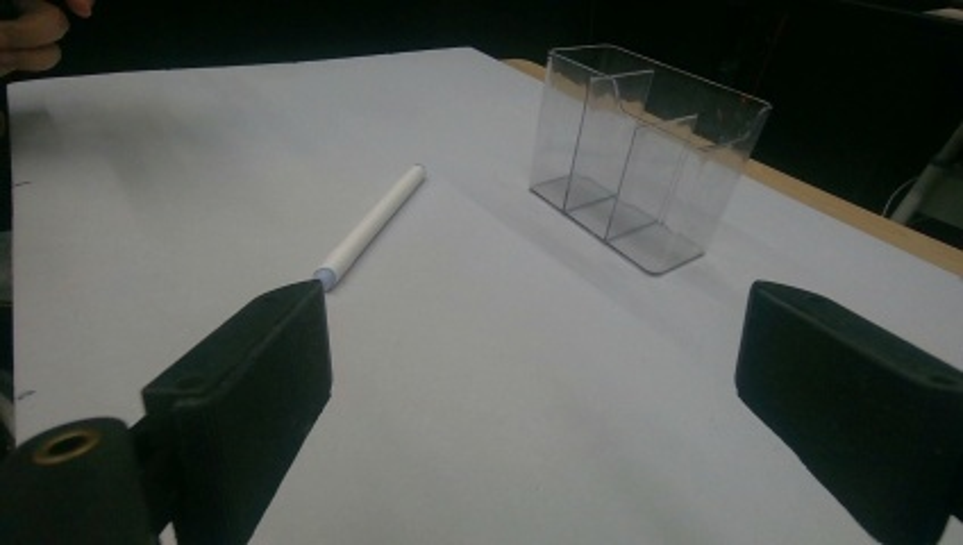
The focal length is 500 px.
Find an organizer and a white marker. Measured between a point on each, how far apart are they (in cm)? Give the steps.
Organizer: at (646, 137), depth ~ 27.6 cm
White marker: at (339, 260), depth ~ 27.2 cm
Difference across the image ~ 18.4 cm
Depth difference = 27.6 - 27.2 = 0.4 cm
Total distance = sqrt(difference across the image**2 + depth difference**2) = sqrt(18.4**2 + 0.4**2) = 18.4 cm
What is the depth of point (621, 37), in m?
1.724
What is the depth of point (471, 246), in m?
0.313
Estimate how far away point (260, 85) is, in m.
0.500
